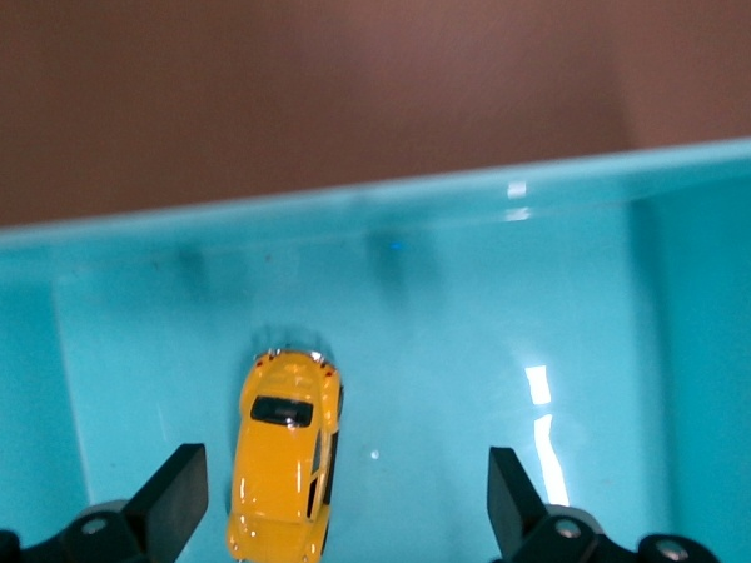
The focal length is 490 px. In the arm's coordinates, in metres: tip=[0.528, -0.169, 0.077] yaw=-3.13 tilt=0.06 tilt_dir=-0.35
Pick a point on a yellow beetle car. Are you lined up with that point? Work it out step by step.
Yellow beetle car: at (289, 404)
Where the gripper would land: (368, 388)
Offset right in the image ≈ -0.033 m
Offset up in the image ≈ 0.001 m
Image right, in the arm's axes = (cos(yaw), sin(yaw)) = (cos(-3.13), sin(-3.13)) = (-1.000, -0.012)
Image up, in the arm's axes = (-sin(yaw), cos(yaw)) = (0.012, -1.000)
Move = offset right × image right + offset up × image up = -0.033 × (-1.000, -0.012) + 0.001 × (0.012, -1.000) = (0.033, -0.001) m
New position = tip + move = (0.528, -0.169) + (0.033, -0.001) = (0.561, -0.170) m
Length of the move = √(0.033² + (-0.001)²) = 0.033 m
Lined up (within 0.02 m)? 0.033 ≥ 0.02, so no
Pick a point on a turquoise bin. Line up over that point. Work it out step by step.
Turquoise bin: at (576, 312)
Where the gripper would land: (368, 388)
Offset right in the image ≈ 0.100 m
Offset up in the image ≈ 0.037 m
Image right, in the arm's axes = (cos(yaw), sin(yaw)) = (cos(-3.13), sin(-3.13)) = (-1.000, -0.012)
Image up, in the arm's axes = (-sin(yaw), cos(yaw)) = (0.012, -1.000)
Move = offset right × image right + offset up × image up = 0.100 × (-1.000, -0.012) + 0.037 × (0.012, -1.000) = (-0.100, -0.038) m
New position = tip + move = (0.528, -0.169) + (-0.100, -0.038) = (0.428, -0.207) m
Length of the move = √((-0.100)² + (-0.038)²) = 0.107 m
Lined up already (within 0.02 m)? 0.107 ≥ 0.02, so no
